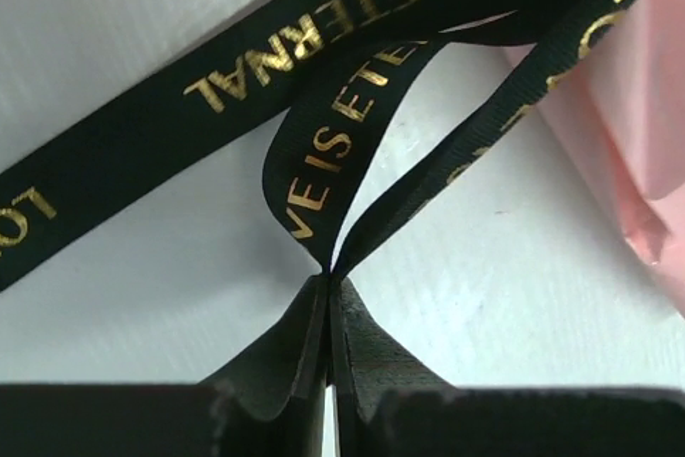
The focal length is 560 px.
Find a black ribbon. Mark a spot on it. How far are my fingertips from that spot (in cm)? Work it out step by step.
Where the fingertips would meet: at (327, 287), depth ≈ 14.9 cm
Black ribbon: at (348, 29), depth ≈ 13.2 cm
Forward = object depth - fingertip depth = 13.2 - 14.9 = -1.7 cm
Right of the fingertips ≈ 0.5 cm
Down from the fingertips ≈ -6.3 cm
Straight-line distance = √(forward² + right² + down²) = √((-1.7)² + 0.5² + (-6.3)²) = 6.5 cm
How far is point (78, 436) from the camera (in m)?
0.031
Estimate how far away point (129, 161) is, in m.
0.139
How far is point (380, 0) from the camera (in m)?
0.129
